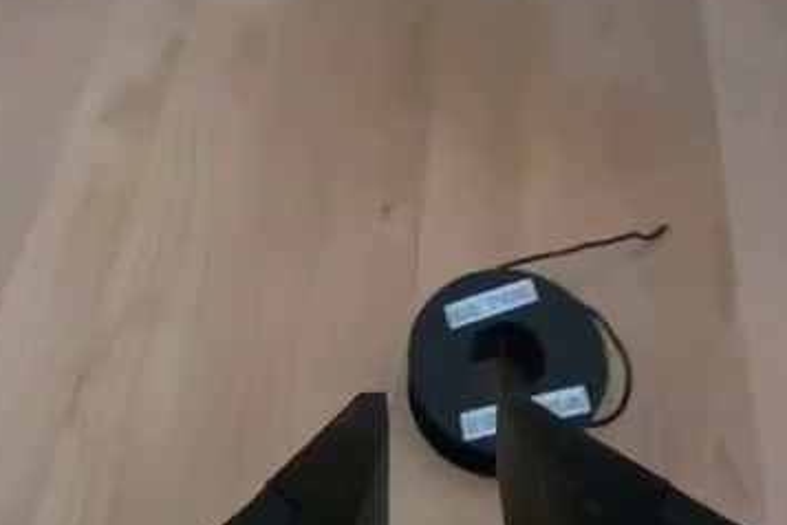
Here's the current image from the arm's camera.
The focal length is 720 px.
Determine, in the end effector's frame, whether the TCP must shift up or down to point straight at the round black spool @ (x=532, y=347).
Go down.
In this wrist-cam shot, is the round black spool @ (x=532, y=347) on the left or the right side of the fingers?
Right, I think.
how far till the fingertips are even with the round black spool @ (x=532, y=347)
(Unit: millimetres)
131 mm forward.
